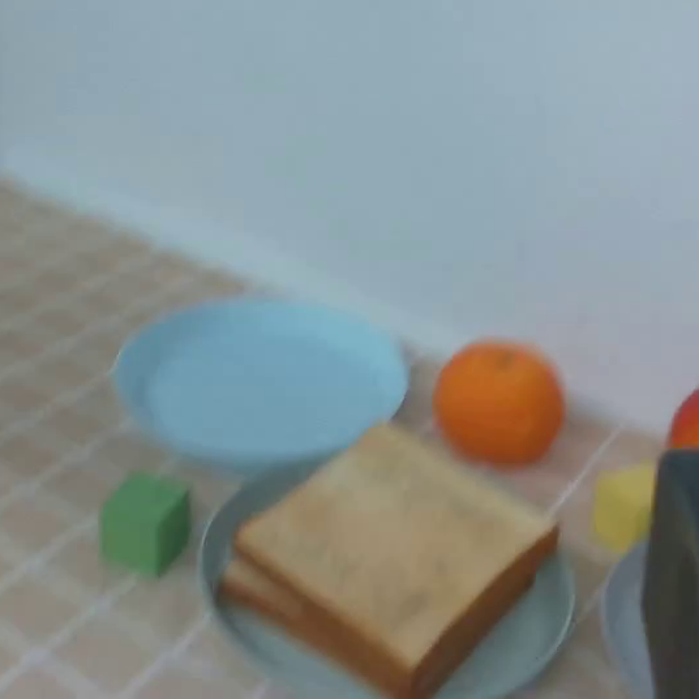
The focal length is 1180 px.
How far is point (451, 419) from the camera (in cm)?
70.6
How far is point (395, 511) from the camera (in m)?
0.59
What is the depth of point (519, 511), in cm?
58.9
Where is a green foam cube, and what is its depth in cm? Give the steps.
Location: (145, 511)
Opposite edges: (130, 569), (160, 478)
Size in the image = sqrt((160 - 130)**2 + (569 - 478)**2) = 96 px
True size ~ 4.9 cm
Depth = focal length * true size / size in the image = 1180 * 4.9 / 96 = 60.2 cm
